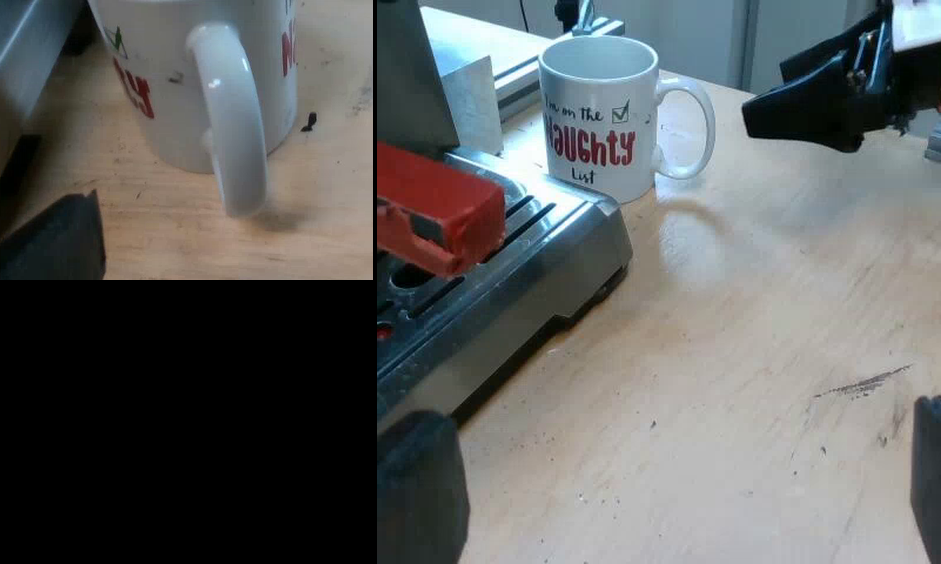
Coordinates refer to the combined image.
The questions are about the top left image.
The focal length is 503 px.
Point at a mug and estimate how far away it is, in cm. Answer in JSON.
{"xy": [186, 64], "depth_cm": 18.5}
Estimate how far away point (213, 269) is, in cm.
20.0
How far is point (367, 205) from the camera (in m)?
0.215
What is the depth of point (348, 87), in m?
0.265
